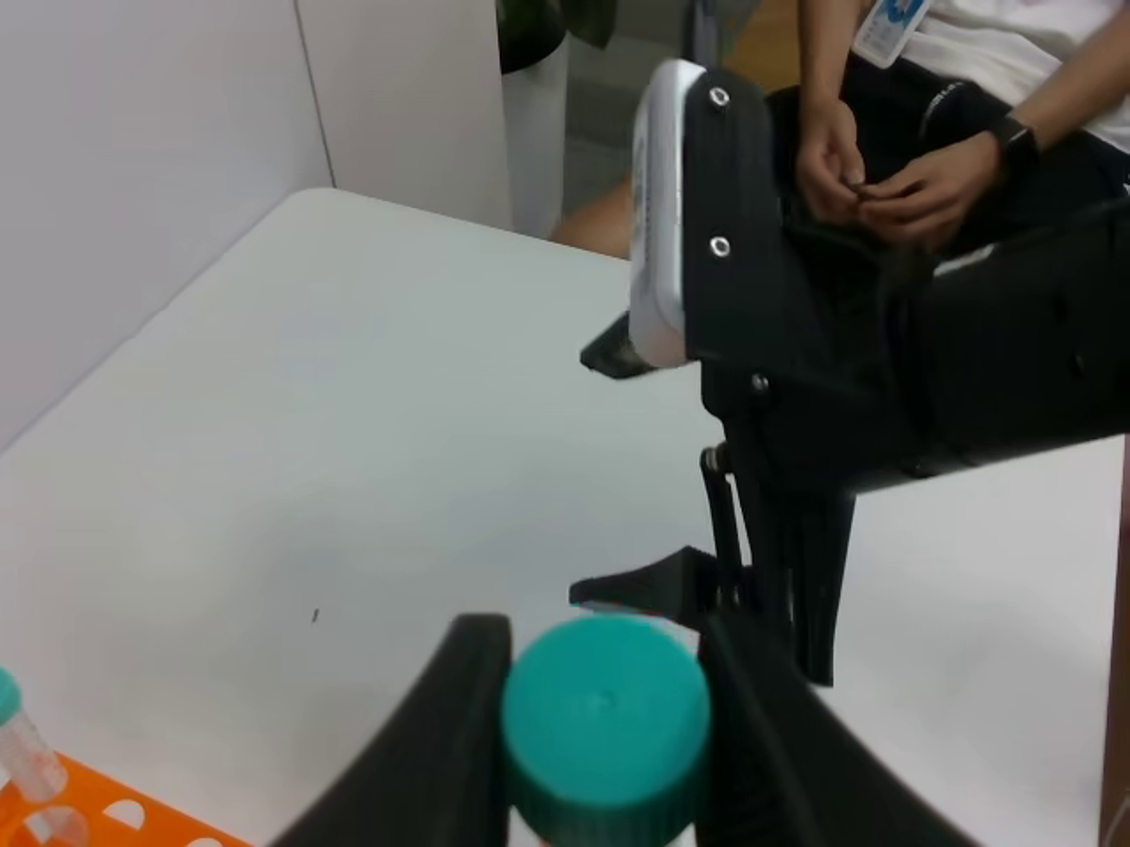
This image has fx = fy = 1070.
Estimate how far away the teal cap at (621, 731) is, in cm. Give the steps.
Real size ≈ 1.9 cm
Endpoints: (502, 731), (708, 731)
Size in the image = 708 − 502 = 206 px
Distance from the camera = focal length × real size / size in the image = 1070 × 1.9 / 206 = 9.9 cm
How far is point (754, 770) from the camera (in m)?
0.09
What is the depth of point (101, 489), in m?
0.57
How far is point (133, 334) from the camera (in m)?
0.66
